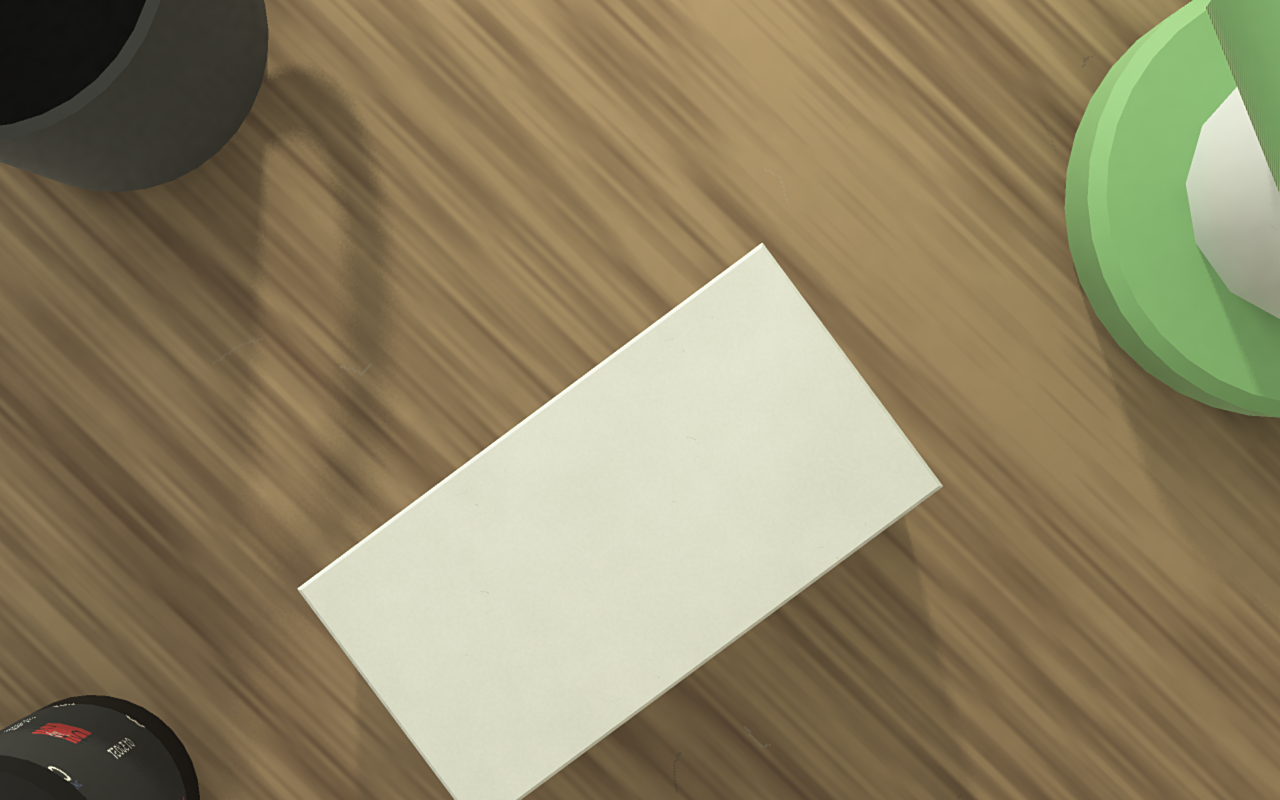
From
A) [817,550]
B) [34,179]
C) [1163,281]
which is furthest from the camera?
[34,179]

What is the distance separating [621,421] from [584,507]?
0.86 inches

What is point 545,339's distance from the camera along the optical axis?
1.748ft

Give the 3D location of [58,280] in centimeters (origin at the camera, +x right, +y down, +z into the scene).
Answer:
(-16.3, -3.3, 53.3)

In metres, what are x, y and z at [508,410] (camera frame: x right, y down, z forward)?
(-0.037, 0.003, 0.533)

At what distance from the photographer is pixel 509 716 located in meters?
0.44

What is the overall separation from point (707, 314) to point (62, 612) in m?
0.21

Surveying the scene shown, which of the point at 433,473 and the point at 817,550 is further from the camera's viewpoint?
the point at 433,473

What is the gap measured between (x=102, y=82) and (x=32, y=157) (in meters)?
0.04

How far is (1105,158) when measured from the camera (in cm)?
49.8

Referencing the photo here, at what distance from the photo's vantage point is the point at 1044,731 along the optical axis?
534mm

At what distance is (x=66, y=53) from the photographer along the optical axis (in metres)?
0.53

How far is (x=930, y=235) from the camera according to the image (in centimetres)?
53.3

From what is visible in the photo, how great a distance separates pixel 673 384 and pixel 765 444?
0.084 feet

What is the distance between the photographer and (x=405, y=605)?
443 mm

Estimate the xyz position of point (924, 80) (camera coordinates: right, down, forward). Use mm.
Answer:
(79, -89, 532)

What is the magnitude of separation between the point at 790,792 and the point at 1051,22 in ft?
0.75

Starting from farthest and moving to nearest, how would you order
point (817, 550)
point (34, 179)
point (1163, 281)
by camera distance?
1. point (34, 179)
2. point (1163, 281)
3. point (817, 550)

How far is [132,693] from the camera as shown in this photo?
0.53 metres

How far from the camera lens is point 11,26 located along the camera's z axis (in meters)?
0.53

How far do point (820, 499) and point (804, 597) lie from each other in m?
0.10

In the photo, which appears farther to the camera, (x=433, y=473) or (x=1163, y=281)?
(x=433, y=473)
